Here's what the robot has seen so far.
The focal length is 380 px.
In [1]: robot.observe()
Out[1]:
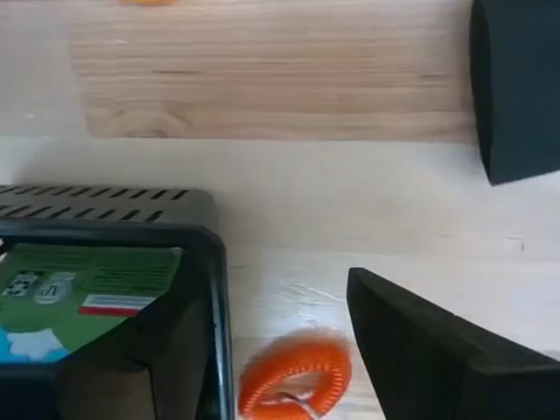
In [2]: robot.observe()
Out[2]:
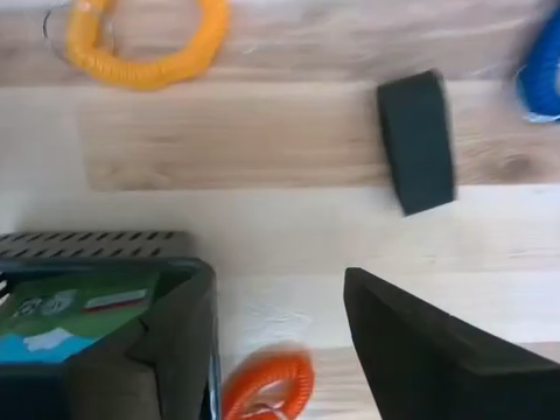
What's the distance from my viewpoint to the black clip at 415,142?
14.6 centimetres.
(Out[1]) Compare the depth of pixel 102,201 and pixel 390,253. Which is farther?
Pixel 390,253.
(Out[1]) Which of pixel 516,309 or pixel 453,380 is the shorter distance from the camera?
Pixel 453,380.
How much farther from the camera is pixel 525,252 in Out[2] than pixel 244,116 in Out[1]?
6.3 centimetres.
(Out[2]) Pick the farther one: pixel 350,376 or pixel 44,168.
Pixel 350,376.
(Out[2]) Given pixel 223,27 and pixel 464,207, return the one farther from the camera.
Pixel 464,207.
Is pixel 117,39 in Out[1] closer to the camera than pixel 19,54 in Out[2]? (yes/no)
Yes.
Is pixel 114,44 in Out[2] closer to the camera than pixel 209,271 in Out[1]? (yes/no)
No.
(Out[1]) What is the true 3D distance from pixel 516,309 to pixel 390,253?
5.7 centimetres.
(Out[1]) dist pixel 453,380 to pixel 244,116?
9.4 centimetres.
